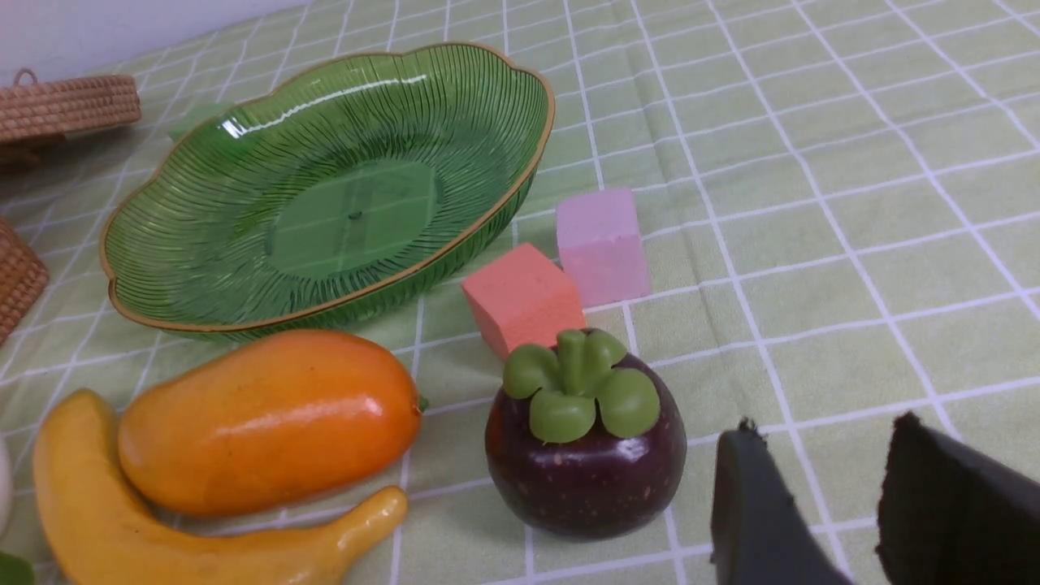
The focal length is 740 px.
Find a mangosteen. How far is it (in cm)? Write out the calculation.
Pixel: (587, 431)
Opposite edges: (551, 348), (617, 535)
Size in pixels = sqrt((617 - 551)^2 + (535 - 348)^2) = 198 px
Physical size ≈ 6.0 cm
Distance = focal length * physical size / size in pixels = 740 * 6.0 / 198 = 22.4 cm
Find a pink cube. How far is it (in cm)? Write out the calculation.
Pixel: (597, 222)
Opposite edges: (590, 193), (611, 302)
Size in pixels = sqrt((611 - 590)^2 + (302 - 193)^2) = 111 px
Physical size ≈ 4.9 cm
Distance = focal length * physical size / size in pixels = 740 * 4.9 / 111 = 32.7 cm
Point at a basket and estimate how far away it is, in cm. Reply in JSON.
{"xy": [23, 270], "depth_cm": 45.4}
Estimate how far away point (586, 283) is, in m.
0.320
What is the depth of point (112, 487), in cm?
27.8
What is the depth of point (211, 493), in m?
0.264
